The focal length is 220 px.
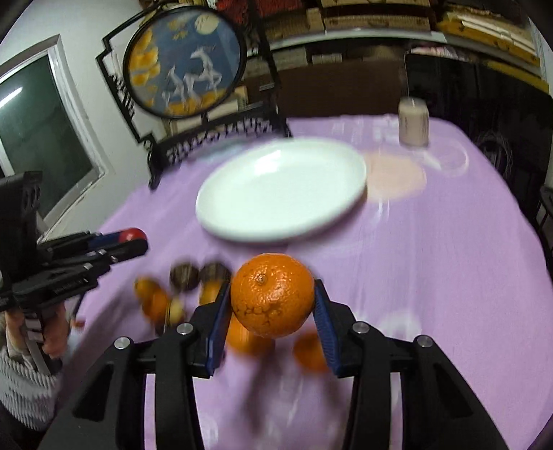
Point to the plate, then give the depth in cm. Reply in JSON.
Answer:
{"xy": [280, 189], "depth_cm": 34.3}

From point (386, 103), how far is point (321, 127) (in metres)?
0.650

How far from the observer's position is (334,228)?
26.1 cm

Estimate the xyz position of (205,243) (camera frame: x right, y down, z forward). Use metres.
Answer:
(-0.098, 0.026, 0.296)

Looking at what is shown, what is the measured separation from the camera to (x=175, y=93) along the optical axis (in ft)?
1.401

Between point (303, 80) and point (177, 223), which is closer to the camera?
point (177, 223)

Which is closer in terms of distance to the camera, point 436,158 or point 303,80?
point 436,158

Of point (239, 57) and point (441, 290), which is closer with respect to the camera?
point (441, 290)

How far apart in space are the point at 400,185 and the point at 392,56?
98.1 cm

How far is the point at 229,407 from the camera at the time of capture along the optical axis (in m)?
0.136

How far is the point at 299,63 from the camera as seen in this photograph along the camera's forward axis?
3.090 feet

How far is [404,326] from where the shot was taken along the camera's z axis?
0.150 meters

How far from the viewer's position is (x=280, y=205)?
310 millimetres

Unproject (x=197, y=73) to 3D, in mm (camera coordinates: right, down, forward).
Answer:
(-182, -353, 407)

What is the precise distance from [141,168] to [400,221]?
153.9 centimetres

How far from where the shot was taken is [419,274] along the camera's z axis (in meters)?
0.179

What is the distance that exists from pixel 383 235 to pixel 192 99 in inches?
19.71

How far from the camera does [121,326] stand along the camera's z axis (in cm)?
21.8
